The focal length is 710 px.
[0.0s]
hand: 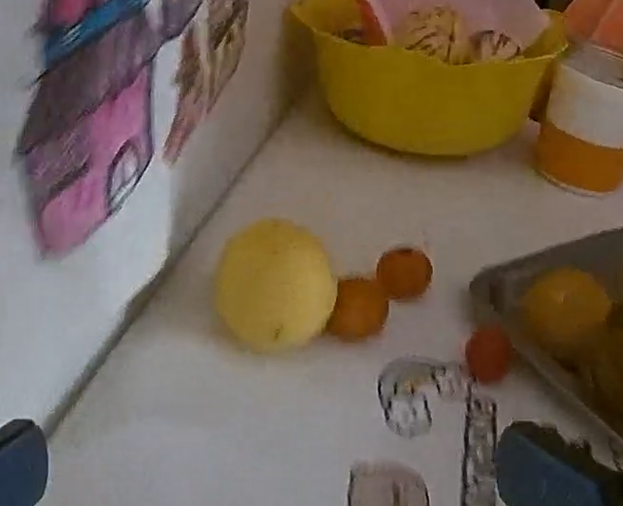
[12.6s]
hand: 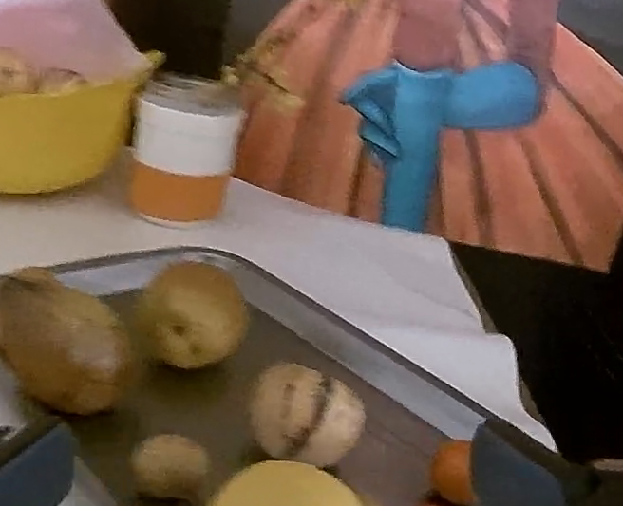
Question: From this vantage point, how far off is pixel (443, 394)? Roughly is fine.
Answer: about 360 mm

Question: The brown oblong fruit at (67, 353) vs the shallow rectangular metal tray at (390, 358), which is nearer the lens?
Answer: the brown oblong fruit

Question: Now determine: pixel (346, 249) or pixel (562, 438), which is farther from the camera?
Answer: pixel (562, 438)

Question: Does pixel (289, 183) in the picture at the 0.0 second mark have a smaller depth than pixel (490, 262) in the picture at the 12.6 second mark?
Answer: yes

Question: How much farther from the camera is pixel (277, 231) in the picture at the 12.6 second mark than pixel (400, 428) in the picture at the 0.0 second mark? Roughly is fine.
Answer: 290 mm

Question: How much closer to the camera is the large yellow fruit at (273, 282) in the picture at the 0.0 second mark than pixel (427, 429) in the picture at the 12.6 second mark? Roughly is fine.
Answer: 53 mm

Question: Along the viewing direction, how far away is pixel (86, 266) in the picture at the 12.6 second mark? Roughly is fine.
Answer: about 410 mm

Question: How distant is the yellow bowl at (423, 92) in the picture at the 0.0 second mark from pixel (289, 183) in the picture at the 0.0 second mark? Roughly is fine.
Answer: about 110 mm

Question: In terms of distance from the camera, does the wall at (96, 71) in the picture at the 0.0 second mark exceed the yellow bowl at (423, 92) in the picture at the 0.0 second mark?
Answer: no

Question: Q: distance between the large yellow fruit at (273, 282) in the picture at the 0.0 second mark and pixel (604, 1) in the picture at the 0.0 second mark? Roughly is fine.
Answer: about 680 mm

